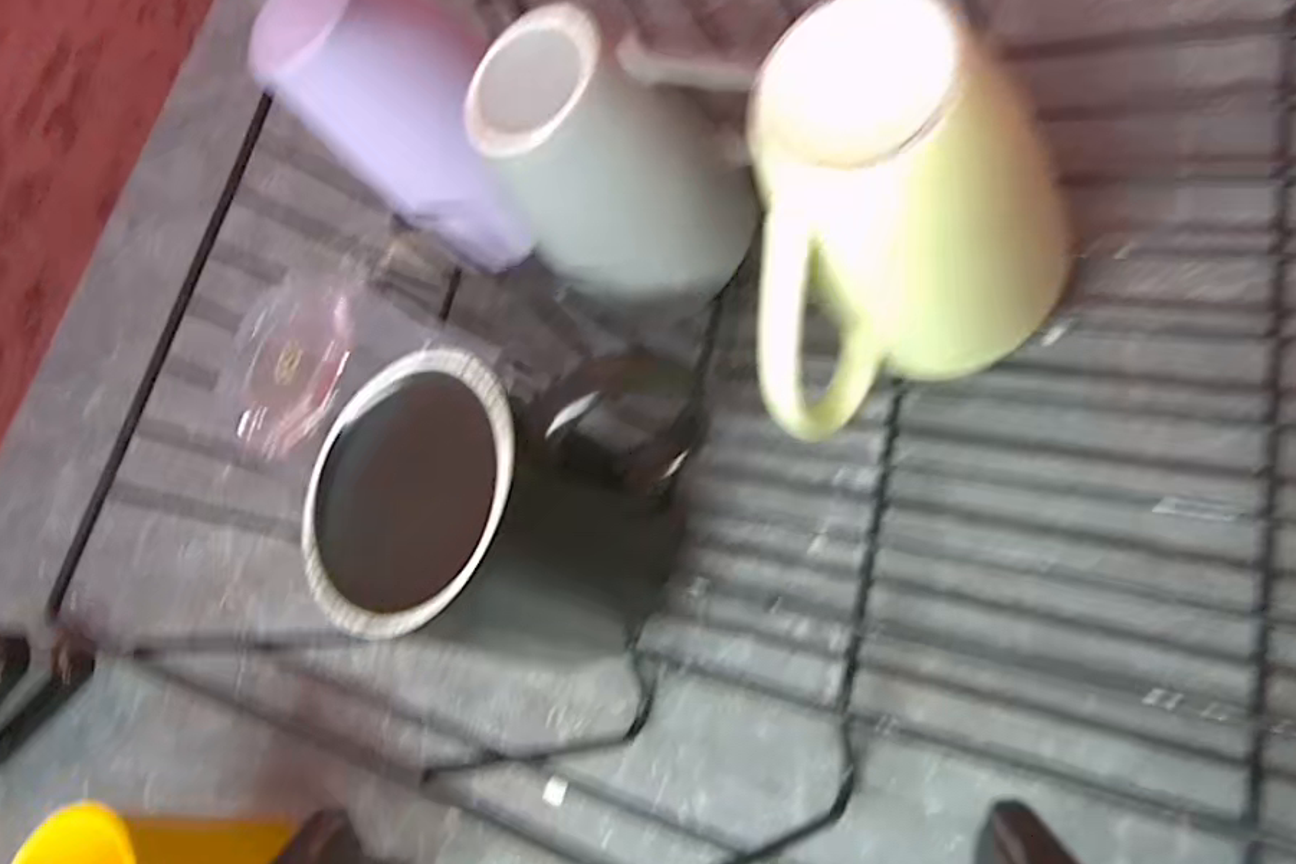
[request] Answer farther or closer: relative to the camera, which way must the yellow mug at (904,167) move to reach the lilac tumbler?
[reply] farther
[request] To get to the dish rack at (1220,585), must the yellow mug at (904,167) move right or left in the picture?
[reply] right
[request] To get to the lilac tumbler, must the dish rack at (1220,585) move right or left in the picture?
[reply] left
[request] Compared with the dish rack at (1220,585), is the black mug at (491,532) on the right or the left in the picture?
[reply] left
